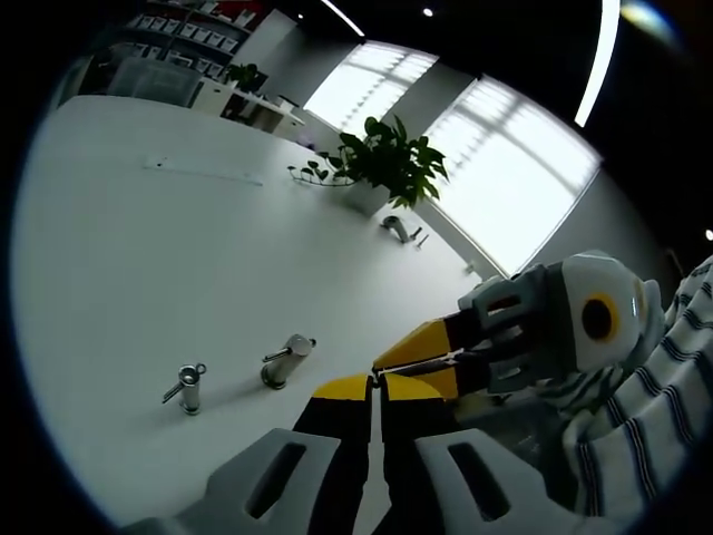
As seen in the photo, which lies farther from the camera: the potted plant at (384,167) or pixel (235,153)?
potted plant at (384,167)
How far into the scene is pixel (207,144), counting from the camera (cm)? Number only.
43.4
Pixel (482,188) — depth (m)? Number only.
2.098
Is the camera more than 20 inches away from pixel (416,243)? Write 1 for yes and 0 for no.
1
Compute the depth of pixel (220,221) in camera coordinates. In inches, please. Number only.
11.6
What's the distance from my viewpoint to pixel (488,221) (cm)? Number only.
211.5
